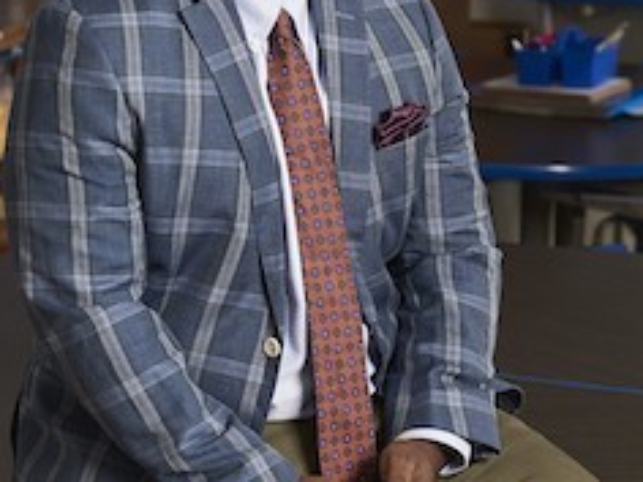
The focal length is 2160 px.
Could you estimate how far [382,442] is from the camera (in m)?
2.22

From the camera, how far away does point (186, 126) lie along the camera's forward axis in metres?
2.06

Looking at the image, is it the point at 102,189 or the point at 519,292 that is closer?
the point at 102,189

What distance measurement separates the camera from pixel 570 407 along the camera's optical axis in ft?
8.34

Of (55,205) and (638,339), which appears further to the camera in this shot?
(638,339)

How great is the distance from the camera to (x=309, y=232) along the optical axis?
2.13 m

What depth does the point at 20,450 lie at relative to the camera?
7.01 ft

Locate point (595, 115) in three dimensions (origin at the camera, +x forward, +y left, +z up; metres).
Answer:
(4.60, -0.58, 0.27)

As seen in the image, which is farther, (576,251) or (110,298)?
(576,251)

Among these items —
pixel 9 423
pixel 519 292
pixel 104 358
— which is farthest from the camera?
pixel 519 292

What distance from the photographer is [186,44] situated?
2.08 metres

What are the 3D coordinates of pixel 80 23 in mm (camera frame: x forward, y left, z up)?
(2040, 229, 207)

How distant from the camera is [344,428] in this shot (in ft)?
7.08

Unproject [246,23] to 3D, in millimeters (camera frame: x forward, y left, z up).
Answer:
(2148, 75, 217)

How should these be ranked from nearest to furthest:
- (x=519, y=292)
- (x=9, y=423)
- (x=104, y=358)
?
(x=104, y=358)
(x=9, y=423)
(x=519, y=292)

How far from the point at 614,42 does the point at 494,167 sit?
785mm

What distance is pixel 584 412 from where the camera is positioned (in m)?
2.52

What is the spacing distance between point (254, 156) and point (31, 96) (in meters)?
0.22

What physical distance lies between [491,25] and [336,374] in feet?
16.6

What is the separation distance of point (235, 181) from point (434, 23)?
0.36 m

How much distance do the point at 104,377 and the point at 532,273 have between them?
4.16 ft

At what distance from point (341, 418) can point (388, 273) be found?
21 cm

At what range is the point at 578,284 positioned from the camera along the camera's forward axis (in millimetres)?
3115
